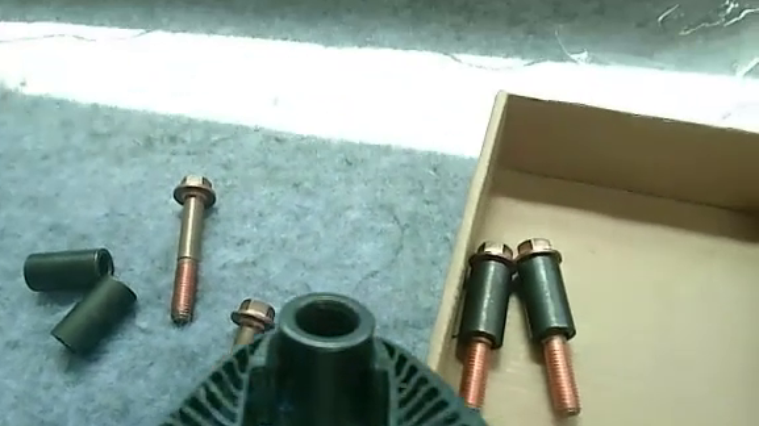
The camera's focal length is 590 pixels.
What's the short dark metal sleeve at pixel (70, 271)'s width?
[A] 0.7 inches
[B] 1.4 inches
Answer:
A
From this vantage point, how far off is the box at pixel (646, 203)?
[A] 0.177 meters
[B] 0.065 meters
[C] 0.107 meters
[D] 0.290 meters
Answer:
D
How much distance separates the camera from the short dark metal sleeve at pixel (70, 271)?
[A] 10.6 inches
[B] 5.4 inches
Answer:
A
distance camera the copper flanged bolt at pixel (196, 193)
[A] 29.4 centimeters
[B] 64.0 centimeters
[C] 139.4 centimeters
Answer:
A
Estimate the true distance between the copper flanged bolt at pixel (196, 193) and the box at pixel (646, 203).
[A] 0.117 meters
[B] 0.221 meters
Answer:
B
